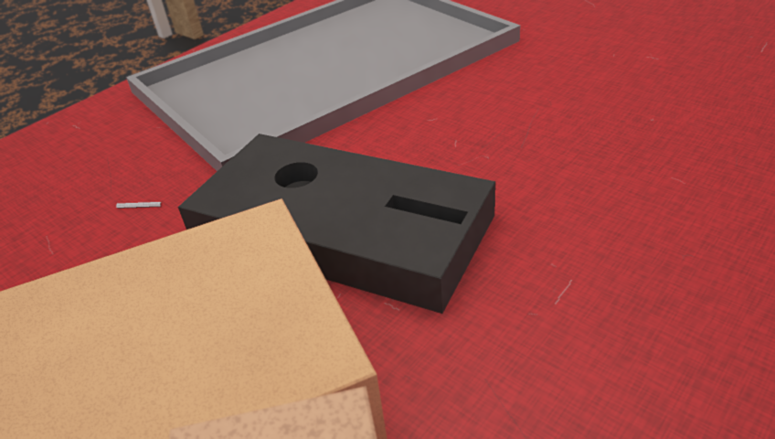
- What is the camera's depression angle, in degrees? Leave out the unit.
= 40
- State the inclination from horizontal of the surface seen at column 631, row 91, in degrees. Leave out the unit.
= 0
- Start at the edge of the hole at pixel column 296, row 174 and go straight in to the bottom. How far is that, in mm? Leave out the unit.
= 15
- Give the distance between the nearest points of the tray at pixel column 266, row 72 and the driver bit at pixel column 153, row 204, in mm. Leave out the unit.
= 46
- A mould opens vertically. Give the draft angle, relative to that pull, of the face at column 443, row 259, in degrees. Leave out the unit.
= 89
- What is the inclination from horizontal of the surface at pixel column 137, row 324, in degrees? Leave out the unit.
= 0
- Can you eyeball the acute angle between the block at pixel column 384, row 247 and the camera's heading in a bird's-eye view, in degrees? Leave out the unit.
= 60
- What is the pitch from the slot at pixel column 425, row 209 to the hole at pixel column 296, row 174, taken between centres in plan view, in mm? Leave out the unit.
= 90
